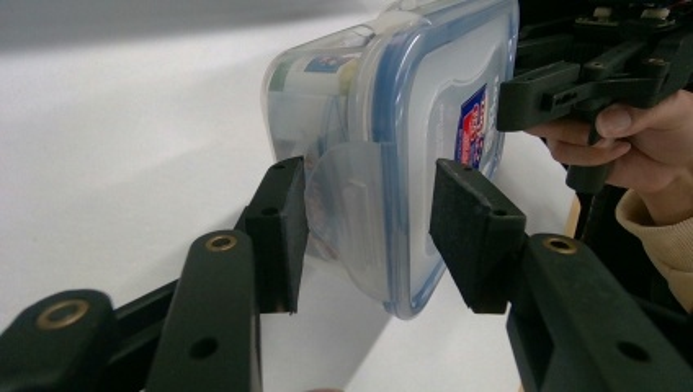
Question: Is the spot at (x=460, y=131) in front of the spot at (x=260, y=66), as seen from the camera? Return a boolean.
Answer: true

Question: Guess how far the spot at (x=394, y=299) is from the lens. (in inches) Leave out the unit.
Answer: 4.8

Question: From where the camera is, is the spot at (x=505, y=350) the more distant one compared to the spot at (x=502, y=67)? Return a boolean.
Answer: true

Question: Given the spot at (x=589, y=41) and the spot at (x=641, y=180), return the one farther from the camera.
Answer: spot at (x=641, y=180)

